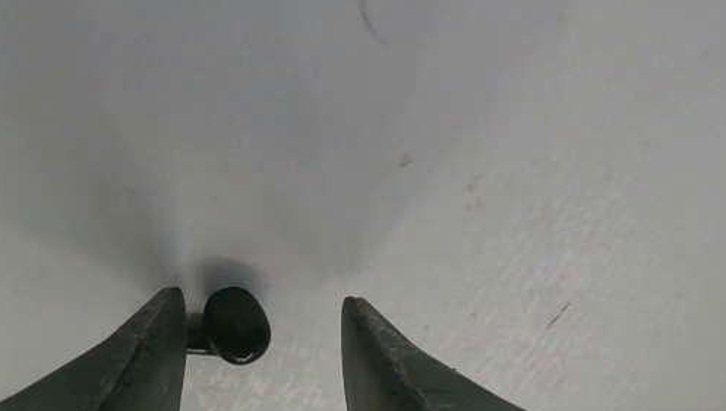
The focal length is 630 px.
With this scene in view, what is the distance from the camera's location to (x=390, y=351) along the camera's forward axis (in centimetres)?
10.6

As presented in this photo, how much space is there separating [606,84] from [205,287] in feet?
0.343

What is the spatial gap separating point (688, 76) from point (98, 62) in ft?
0.435

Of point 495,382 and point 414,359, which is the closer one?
point 414,359

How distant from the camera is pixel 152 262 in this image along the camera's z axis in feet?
0.466

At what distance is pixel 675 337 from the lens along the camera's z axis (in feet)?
0.655

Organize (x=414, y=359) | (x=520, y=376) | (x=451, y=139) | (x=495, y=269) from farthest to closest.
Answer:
(x=520, y=376), (x=495, y=269), (x=451, y=139), (x=414, y=359)

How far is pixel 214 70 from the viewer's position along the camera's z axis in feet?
0.417

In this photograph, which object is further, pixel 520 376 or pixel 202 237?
pixel 520 376

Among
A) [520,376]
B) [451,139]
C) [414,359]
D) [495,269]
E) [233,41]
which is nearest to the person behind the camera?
[414,359]

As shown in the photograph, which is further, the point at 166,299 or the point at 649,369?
the point at 649,369

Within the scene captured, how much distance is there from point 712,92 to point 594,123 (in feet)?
0.096

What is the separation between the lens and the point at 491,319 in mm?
177

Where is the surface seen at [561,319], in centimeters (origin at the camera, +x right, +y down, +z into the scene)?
(5.4, 3.2, 18.4)

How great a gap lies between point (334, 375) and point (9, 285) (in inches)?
3.43

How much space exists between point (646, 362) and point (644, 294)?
27mm

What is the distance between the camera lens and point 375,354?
0.346 feet

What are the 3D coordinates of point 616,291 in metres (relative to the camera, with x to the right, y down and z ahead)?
(0.069, 0.024, 0.185)

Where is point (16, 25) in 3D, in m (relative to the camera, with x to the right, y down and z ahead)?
(-0.066, -0.034, 0.112)

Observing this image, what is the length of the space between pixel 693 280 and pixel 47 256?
173 millimetres

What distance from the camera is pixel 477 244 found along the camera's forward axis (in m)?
0.165

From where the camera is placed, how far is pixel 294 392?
171 mm

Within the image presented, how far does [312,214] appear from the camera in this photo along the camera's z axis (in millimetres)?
148
